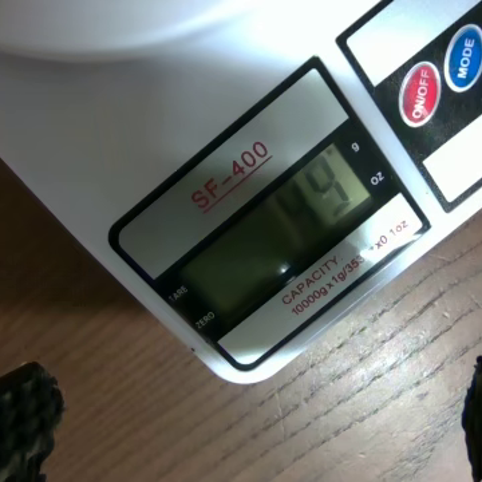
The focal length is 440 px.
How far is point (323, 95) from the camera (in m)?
0.106
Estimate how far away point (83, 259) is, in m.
0.129
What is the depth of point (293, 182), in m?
0.111
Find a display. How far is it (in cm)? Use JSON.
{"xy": [276, 234], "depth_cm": 11.4}
